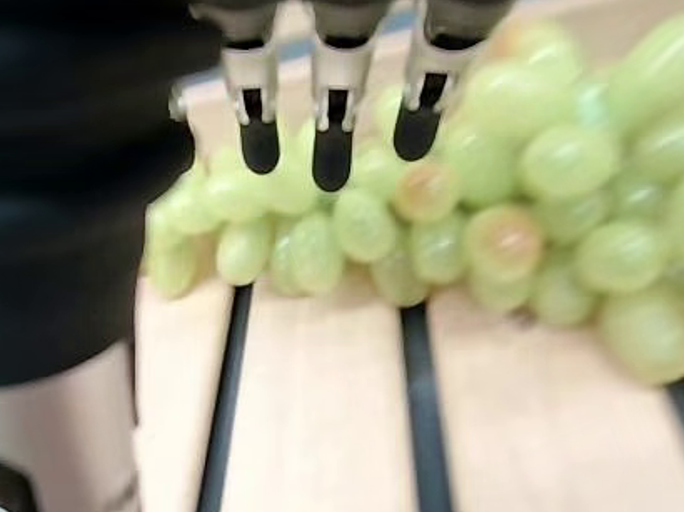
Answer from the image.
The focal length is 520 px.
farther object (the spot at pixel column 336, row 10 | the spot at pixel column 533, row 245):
the spot at pixel column 533, row 245
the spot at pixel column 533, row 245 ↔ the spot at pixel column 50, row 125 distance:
6.4 inches
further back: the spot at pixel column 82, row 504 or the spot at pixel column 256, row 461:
the spot at pixel column 256, row 461
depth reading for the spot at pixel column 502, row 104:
6.9 inches
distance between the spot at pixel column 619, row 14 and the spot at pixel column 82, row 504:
9.3 inches
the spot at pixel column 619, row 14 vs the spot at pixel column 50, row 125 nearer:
the spot at pixel column 50, row 125
